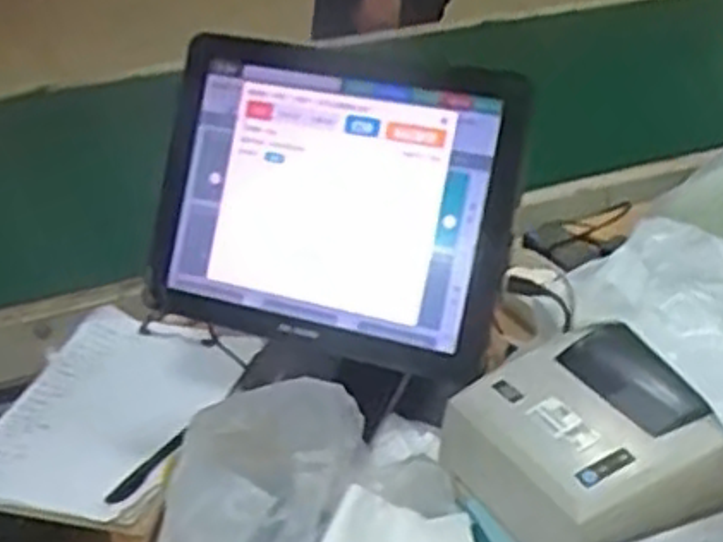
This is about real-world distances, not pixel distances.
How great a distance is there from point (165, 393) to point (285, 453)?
24.5 cm

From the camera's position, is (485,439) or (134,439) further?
(134,439)

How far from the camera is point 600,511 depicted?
0.69 m

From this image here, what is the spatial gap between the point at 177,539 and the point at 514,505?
10.32 inches

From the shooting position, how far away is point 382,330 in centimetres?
88.3

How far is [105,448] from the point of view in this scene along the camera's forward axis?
38.51 inches

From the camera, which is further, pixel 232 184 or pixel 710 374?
pixel 232 184

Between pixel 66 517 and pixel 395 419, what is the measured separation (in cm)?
31.5

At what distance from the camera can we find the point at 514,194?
0.90 meters

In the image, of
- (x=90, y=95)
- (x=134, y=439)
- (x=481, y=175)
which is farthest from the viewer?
(x=90, y=95)

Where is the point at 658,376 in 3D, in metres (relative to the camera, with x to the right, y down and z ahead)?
(0.259, 0.092, 0.837)

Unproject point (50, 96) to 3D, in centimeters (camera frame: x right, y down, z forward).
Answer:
(-45.3, -25.5, 145.8)

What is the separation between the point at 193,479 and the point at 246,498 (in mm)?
46

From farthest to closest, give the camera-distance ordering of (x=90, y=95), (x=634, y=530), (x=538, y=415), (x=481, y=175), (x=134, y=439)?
(x=90, y=95), (x=134, y=439), (x=481, y=175), (x=538, y=415), (x=634, y=530)

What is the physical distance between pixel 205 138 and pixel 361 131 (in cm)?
16.3

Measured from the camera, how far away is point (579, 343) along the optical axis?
840 millimetres

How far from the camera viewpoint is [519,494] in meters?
0.76

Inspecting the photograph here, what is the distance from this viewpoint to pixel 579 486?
71.4 cm

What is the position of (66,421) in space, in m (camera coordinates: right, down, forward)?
(-0.293, 0.150, 0.991)

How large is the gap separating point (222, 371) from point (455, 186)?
1.127ft

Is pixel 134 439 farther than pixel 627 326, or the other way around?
pixel 134 439

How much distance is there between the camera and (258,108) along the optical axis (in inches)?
36.12

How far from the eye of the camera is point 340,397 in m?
0.83
